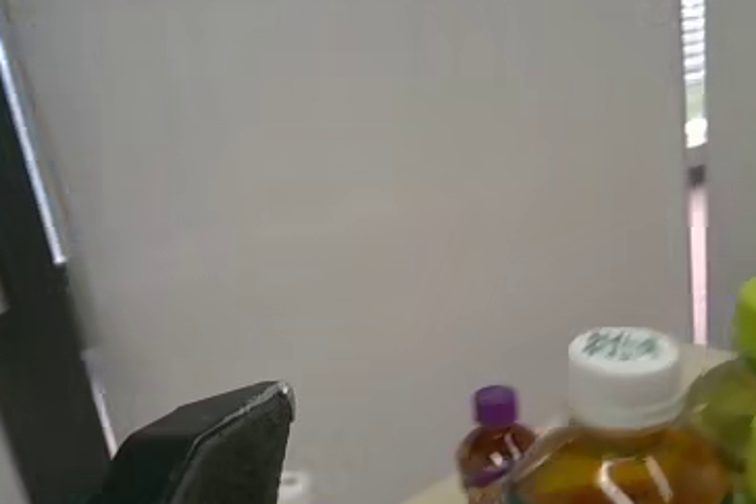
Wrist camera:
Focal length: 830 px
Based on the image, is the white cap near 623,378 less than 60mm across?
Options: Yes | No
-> Yes
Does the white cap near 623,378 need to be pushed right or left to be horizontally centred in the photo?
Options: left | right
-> left
